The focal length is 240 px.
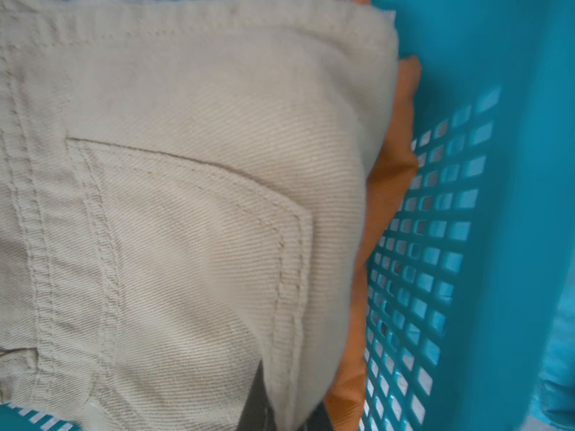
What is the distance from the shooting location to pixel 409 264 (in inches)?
4.67

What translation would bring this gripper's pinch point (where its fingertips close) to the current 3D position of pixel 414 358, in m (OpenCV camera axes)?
(0.054, 0.003, 0.007)

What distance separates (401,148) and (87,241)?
153 mm

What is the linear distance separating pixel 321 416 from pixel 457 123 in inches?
4.31

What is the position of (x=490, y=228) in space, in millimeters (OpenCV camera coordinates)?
(64, 4, 77)

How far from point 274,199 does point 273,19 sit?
0.05 meters

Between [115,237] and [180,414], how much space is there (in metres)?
0.08

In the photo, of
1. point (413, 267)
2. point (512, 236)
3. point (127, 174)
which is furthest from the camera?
point (413, 267)

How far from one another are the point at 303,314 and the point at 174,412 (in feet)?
0.29

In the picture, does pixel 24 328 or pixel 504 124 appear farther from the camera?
pixel 24 328

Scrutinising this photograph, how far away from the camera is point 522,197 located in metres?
0.07

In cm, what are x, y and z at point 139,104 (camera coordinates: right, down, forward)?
(-5.2, -3.6, 8.5)

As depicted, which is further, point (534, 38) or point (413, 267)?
point (413, 267)

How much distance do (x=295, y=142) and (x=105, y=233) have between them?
3.67 inches

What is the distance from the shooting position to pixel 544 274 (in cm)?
6.5

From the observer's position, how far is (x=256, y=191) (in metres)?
0.08

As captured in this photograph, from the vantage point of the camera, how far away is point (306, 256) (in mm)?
78

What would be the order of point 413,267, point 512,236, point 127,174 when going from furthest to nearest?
1. point 413,267
2. point 127,174
3. point 512,236

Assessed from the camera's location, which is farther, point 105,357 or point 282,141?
point 105,357

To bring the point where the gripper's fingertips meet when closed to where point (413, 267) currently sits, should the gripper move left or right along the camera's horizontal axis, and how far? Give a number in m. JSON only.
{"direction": "right", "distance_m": 0.060}

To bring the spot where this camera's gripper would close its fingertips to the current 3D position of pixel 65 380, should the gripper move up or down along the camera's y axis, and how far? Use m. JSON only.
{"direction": "down", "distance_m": 0.029}

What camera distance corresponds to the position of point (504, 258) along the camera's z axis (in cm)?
7.3

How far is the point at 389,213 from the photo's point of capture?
13.0 centimetres

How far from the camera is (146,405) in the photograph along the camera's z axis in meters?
0.11

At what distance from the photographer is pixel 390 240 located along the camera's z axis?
14.3cm

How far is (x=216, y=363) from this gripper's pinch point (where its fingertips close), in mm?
34

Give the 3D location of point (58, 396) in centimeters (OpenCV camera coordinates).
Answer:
(-12.4, 9.1, 12.7)
